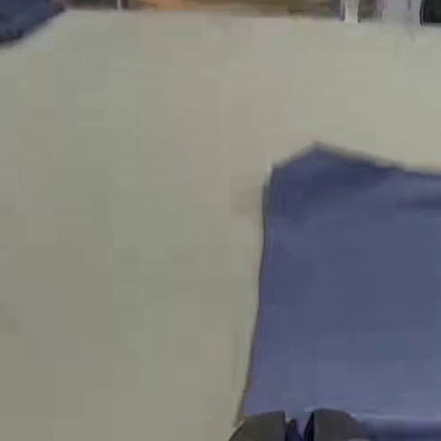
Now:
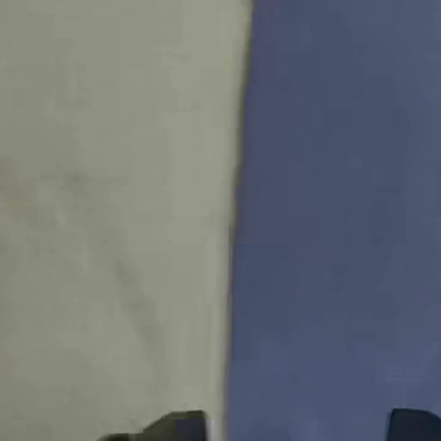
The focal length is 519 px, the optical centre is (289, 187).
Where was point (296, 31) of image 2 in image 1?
[290, 405]
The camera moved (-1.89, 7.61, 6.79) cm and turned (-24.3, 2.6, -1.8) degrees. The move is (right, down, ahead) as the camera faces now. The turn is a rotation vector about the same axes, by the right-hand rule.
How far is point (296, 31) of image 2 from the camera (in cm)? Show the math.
Same point in image 1: (290, 405)
Lens distortion: too large to triangulate
Depth ≈ 25.2 cm
